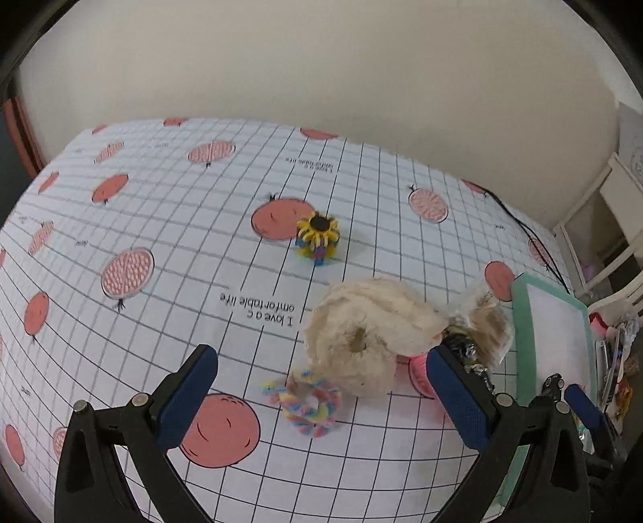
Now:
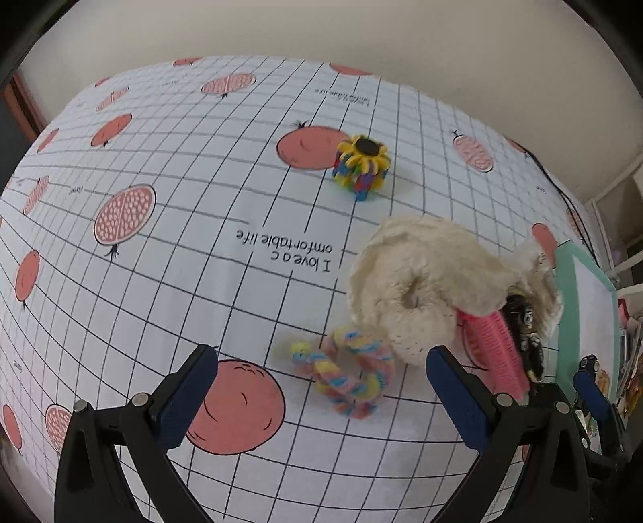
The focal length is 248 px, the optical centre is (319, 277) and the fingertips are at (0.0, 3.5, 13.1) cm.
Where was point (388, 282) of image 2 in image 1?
[337, 333]
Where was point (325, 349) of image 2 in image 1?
[288, 384]
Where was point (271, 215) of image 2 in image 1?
[246, 281]
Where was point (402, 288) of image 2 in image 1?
[349, 337]
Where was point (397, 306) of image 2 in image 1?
[345, 351]
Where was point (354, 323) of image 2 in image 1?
[310, 364]
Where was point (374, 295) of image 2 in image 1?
[327, 342]
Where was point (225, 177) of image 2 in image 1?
[210, 247]
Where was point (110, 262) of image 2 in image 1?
[118, 313]
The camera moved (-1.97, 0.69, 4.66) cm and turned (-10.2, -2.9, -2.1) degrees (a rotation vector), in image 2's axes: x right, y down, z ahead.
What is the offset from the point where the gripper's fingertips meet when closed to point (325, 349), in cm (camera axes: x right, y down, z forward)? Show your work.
In image 1: (288, 384)
Lens distortion: too large to triangulate
Estimated depth ≈ 13.5 cm
Right of the camera = (x - centre x) × depth / focal length = (325 - 319) × 13.5 / 248 = 0.3 cm
Down from the camera = (y - centre y) × depth / focal length = (349 - 277) × 13.5 / 248 = 3.9 cm
Offset = (right, down, depth) - fingertips = (0.3, 3.9, 13.5) - (0.0, 3.5, 13.1) = (0.3, 0.4, 0.4) cm
Would the fingertips close on that exact spot? yes
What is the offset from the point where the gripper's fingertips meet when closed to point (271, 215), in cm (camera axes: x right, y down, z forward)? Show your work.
In image 1: (246, 281)
Lens distortion: too large to triangulate
Estimated depth ≈ 17.1 cm
Right of the camera ≈ -3.5 cm
Down from the camera ≈ -4.4 cm
Offset = (right, down, depth) - fingertips = (-3.5, -4.4, 17.1) - (0.0, 3.5, 13.1) = (-3.5, -7.9, 4.0) cm
Would the fingertips close on that exact spot? no
